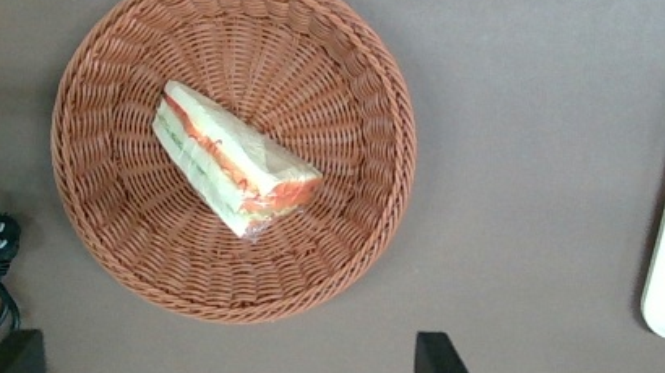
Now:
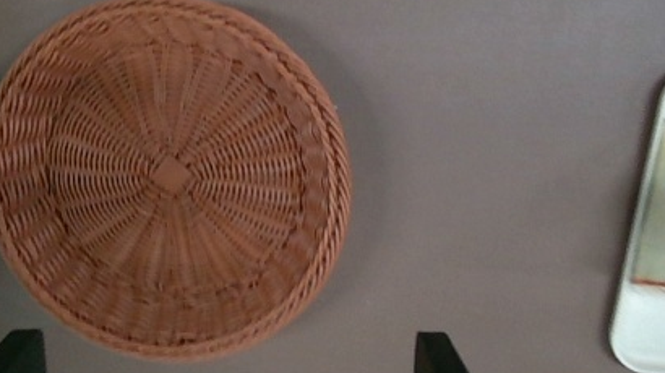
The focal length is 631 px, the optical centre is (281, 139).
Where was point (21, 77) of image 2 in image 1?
[100, 42]
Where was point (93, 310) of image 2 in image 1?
[154, 273]
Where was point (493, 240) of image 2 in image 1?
[537, 212]
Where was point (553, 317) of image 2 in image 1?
[589, 286]
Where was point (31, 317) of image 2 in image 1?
[88, 282]
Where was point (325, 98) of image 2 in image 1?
[396, 70]
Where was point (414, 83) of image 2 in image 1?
[470, 61]
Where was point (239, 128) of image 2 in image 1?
[303, 100]
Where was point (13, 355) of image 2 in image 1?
on the gripper
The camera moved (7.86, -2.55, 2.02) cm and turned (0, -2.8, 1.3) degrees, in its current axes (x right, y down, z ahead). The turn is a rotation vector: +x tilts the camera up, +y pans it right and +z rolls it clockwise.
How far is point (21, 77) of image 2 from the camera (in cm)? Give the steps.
In image 1: (100, 42)
Lens distortion: small
Corrected for the turn = (100, 42) rotated by (0, 2.8, -1.3) degrees = (131, 47)
Shift in x = 131 − 21 = 110 px
Pixels from centre = 131 − 281 = -150 px
Depth = (focal length × move right − pixels from centre × move ahead) ÷ shift = (631 × 7.86 − (-150) × 2.02) ÷ 110 = (4959.66 − (-303)) ÷ 110 = 5262.66 ÷ 110 = 47.8 cm
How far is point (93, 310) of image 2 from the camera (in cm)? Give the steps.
In image 1: (154, 273)
Lens distortion: small
Corrected for the turn = (154, 273) rotated by (0, 2.8, -1.3) degrees = (189, 274)
Shift in x = 189 − 93 = 96 px
Pixels from centre = 189 − 281 = -92 px
Depth = (focal length × move right − pixels from centre × move ahead) ÷ shift = (631 × 7.86 − (-92) × 2.02) ÷ 96 = (4959.66 − (-185.84)) ÷ 96 = 5145.5 ÷ 96 = 53.6 cm
